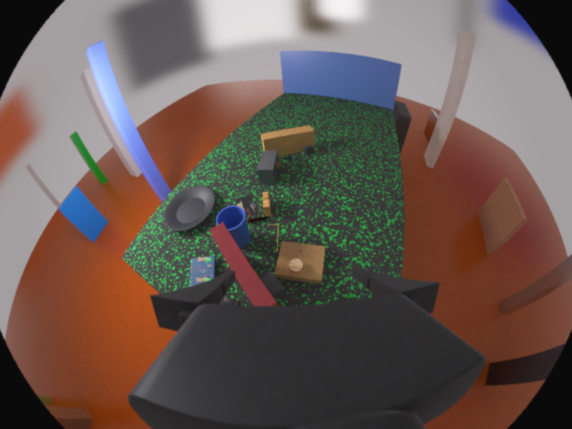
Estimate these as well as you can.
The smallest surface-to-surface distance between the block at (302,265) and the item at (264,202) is 4.1 inches.
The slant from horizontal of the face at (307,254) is 0 deg.
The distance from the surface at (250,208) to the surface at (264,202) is 2.6 inches.
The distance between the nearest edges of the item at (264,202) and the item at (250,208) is 0.7 inches.
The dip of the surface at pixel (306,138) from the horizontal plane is 90 deg.
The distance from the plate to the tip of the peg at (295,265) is 0.5 inches.
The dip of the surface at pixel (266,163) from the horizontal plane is 0 deg.
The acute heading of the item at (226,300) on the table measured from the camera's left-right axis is 14 deg.
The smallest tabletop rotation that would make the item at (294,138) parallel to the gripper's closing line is 14 deg.
